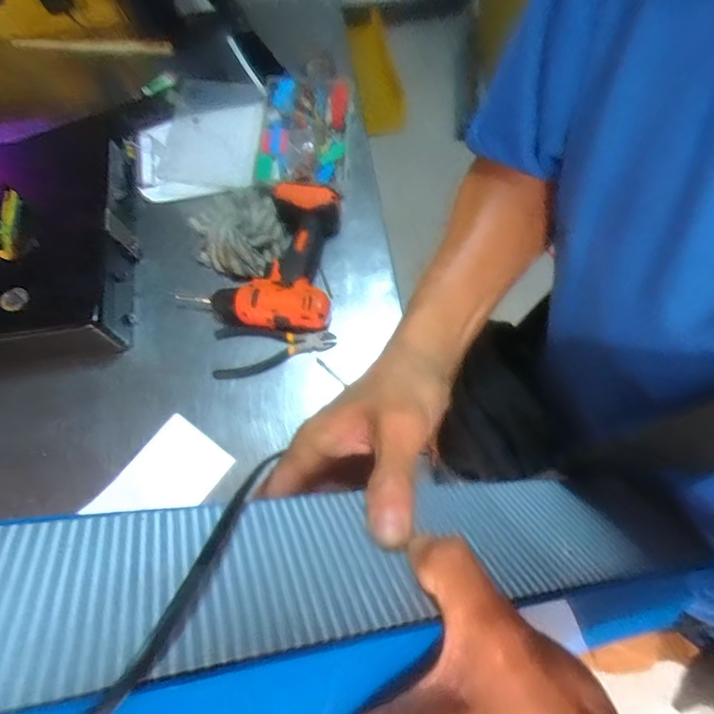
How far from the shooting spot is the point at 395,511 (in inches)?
8.31

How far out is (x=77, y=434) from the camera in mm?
565

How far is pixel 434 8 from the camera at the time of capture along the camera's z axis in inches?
59.60

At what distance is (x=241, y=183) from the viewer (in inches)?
26.57

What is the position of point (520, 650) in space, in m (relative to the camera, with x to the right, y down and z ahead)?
(0.059, 0.105, 0.165)

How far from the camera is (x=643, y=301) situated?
21.8 centimetres

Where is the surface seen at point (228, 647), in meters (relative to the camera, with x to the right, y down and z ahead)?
(-0.043, 0.098, 0.156)

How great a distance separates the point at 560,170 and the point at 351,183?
0.424m

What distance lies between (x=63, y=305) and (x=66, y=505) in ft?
0.756

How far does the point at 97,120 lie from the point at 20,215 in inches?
9.72

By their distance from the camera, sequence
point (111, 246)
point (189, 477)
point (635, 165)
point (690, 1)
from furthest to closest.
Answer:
point (111, 246), point (189, 477), point (635, 165), point (690, 1)

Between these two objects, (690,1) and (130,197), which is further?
(130,197)

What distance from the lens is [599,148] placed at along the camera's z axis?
9.14 inches

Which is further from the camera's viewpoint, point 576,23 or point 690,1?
point 576,23

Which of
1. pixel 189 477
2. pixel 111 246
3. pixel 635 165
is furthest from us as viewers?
pixel 111 246

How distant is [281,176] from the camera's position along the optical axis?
626mm

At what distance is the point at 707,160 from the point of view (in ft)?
0.565

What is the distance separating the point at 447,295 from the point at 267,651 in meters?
0.212

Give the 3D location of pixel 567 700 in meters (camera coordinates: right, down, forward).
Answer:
(0.072, 0.118, 0.159)

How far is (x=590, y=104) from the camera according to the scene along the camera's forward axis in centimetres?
23.3

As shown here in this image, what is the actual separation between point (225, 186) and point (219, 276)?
0.459 ft

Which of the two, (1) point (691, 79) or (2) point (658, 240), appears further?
(2) point (658, 240)

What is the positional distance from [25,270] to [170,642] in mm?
552
